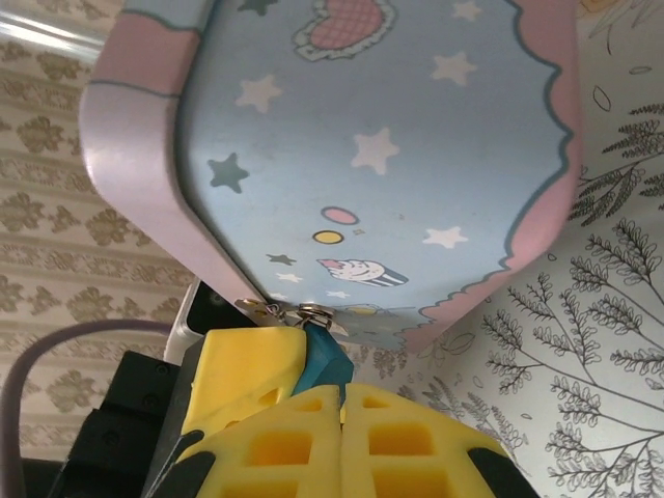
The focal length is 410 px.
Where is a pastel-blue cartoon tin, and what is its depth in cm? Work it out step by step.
Pixel: (394, 136)
Edge pixels: (89, 175), (577, 175)
Size in the image = 577 - 89 = 488 px
Physical size: about 7.6 cm
Depth = focal length * physical size / size in the image = 410 * 7.6 / 488 = 6.4 cm
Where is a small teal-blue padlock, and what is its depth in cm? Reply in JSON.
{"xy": [324, 358], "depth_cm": 11.1}
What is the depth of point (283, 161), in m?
0.06
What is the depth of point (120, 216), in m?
0.73
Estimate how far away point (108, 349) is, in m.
0.69
